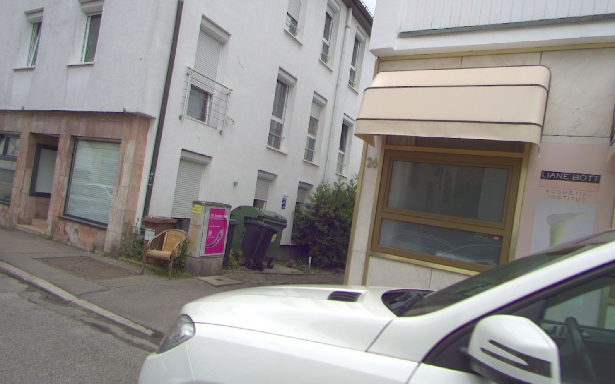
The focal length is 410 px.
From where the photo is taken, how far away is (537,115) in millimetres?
3867

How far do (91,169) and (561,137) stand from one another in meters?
8.64

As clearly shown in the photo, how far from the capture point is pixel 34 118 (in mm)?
9854

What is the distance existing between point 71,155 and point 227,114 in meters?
3.63

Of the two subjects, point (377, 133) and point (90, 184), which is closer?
point (377, 133)

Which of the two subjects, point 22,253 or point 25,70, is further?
point 25,70

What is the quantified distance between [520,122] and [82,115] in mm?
8617

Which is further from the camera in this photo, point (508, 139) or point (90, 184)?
point (90, 184)

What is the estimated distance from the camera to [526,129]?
151 inches

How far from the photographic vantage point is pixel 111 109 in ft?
27.1

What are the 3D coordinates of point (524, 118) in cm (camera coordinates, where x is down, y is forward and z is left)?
(-66, 389, -203)

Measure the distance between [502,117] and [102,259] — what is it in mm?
7259

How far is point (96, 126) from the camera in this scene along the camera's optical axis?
866cm

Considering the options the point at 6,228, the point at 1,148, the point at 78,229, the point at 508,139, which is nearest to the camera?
the point at 508,139

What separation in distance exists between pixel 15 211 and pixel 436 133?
33.9 feet

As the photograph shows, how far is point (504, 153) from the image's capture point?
17.9 feet

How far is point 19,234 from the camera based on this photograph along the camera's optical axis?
9.29 m

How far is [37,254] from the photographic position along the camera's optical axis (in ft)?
24.3

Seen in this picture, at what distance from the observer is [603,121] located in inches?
168

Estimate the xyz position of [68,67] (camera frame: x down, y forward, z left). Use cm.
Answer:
(-270, 922, 540)

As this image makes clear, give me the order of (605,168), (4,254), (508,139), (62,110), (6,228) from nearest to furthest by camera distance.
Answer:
(508,139) < (605,168) < (4,254) < (62,110) < (6,228)

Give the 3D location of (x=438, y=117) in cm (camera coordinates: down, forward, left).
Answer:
(-74, 427, -135)

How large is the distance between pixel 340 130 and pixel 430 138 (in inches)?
448
